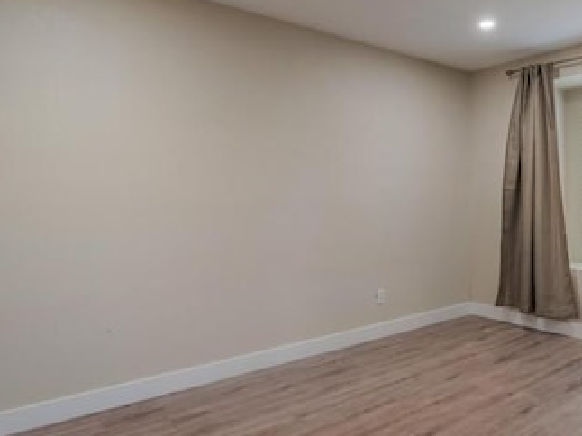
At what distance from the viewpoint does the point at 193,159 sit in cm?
331

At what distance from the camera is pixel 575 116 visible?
4.04 meters

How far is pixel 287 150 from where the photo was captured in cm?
365

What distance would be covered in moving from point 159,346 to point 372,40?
2805 mm

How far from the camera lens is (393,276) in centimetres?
423

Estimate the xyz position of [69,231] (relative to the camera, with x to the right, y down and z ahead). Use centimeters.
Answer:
(-117, 7, 297)

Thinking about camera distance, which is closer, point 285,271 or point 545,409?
point 545,409

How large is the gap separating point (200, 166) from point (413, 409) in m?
2.03

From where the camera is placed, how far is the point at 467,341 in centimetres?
384

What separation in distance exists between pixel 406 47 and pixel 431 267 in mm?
2057

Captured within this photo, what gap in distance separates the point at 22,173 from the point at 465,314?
387 cm

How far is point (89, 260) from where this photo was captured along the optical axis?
3024 mm

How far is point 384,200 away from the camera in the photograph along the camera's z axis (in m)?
4.17

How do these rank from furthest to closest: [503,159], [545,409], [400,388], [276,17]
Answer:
1. [503,159]
2. [276,17]
3. [400,388]
4. [545,409]

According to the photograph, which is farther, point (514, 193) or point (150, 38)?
point (514, 193)

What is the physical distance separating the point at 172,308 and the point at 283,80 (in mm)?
1783

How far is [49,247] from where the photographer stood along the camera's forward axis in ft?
9.59

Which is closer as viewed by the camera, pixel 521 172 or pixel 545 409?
pixel 545 409

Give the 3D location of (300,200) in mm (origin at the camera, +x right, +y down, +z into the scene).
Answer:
(102, -132, 3721)

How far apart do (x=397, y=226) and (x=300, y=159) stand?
1.16 meters

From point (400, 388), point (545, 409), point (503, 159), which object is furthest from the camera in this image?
point (503, 159)

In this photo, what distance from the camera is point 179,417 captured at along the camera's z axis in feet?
9.43

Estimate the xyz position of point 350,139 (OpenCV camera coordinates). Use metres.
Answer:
(0.52, -0.65, 3.96)
